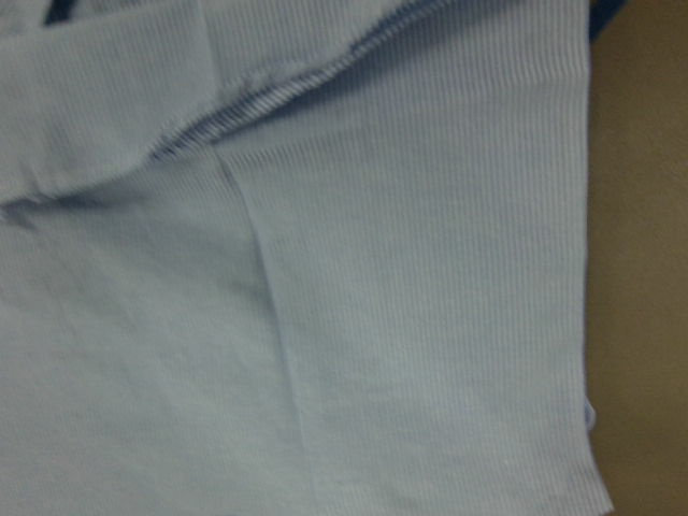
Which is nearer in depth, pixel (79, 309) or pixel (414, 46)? Pixel (414, 46).
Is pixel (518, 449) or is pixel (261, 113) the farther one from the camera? Pixel (518, 449).
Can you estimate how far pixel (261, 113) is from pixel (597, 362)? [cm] About 20.7 cm.
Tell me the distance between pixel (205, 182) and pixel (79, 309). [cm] About 10.2 cm.
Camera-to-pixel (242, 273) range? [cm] About 25.5 cm.
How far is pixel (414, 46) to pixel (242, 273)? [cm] About 13.6 cm.
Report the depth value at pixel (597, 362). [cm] About 25.3 cm.
